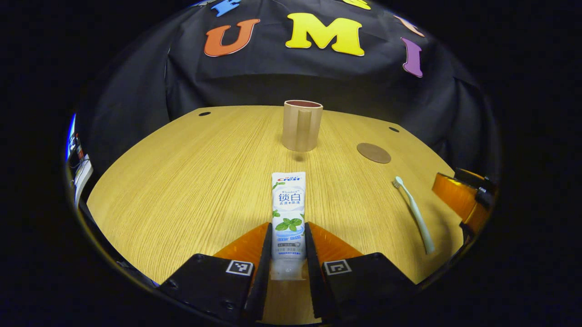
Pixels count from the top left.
Tell me how far into the scene the tan cup at pixel [301, 125] sits, measured from the camera. Give it in centimetres. A rough figure will do. Format: JSON
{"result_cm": 23}
What's the depth of the spot at pixel [193, 206] in this frame? Give it in centimetres. A rough figure will do. Format: JSON
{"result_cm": 15}
From this vantage point, how far off is the white printed toothpaste tube at pixel [288, 213]? Give it in centimetres. A rough figure will do. Format: JSON
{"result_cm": 13}
Estimate the extra distance from the camera to the tabletop at pixel [195, 181] compared with the spot at pixel [197, 256]. Give it in centimetres. A rough figure will do. Format: JSON
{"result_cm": 12}
Is the spot at pixel [399, 144] nearer the camera than the spot at pixel [336, 228], or is it the reverse? Format: JSON
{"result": "spot at pixel [336, 228]"}
I want to know how far the spot at pixel [192, 171] is from the camera. Give it in centimetres. A rough figure will do. Format: JSON
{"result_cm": 20}
I need to know: is the spot at pixel [395, 108] over 20 cm from the camera? Format: JSON
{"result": true}
How much distance separates the camera from the spot at pixel [247, 238]? Give it in centimetres. A rough figure will do. Format: JSON
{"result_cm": 11}
